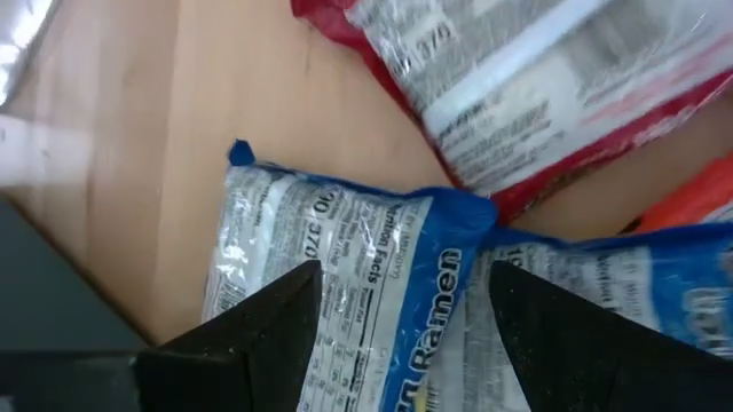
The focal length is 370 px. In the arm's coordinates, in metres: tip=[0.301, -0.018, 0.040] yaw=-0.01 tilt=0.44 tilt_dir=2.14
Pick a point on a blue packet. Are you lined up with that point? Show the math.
Blue packet: pixel (393, 242)
Where the gripper would land: (406, 272)
Gap right in the image: about -0.004 m
Gap up in the image: about 0.009 m
Image right, in the arm's axes = (cos(yaw), sin(yaw)) = (cos(-0.01), sin(-0.01)) = (1.000, -0.010)
Image up, in the arm's axes = (-sin(yaw), cos(yaw)) = (0.010, 1.000)
Move = gap right * image right + gap up * image up = -0.004 * (1.000, -0.010) + 0.009 * (0.010, 1.000) = (-0.004, 0.009) m
Goal = tip + move = (0.301, -0.018) + (-0.004, 0.009) = (0.297, -0.009) m
Length of the move = sqrt((-0.004)^2 + 0.009^2) = 0.010 m
Lined up (within 0.02 m)? 0.010 < 0.02, so yes
